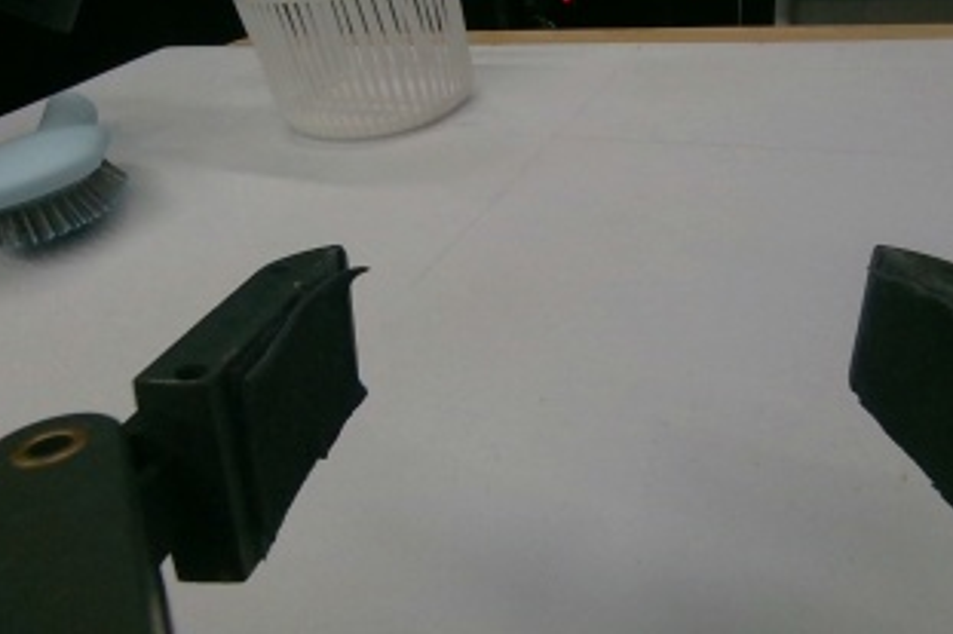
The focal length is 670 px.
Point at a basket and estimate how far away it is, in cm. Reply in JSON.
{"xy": [347, 4], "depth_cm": 33.7}
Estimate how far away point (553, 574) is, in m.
0.156
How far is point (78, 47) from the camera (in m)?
1.199
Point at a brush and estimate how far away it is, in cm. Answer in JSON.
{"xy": [38, 185], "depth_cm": 29.9}
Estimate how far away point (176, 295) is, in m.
0.279
